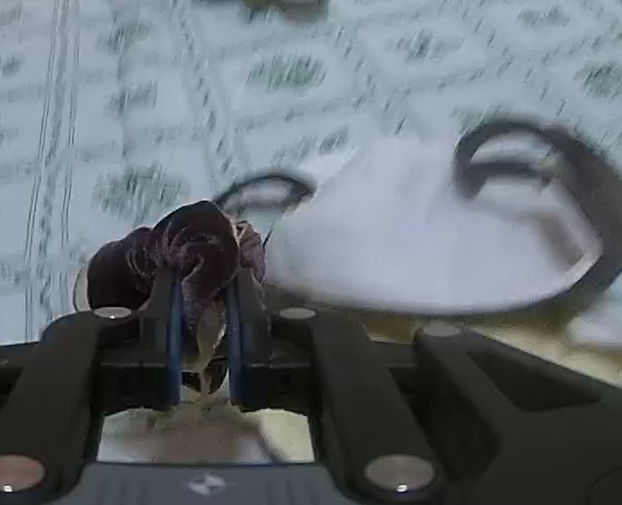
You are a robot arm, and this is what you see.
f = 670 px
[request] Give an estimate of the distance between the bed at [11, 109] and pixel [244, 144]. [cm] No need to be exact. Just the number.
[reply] 16
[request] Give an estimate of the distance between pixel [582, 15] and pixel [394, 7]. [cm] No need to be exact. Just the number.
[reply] 14
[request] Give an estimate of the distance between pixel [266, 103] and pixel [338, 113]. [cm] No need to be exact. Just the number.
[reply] 4
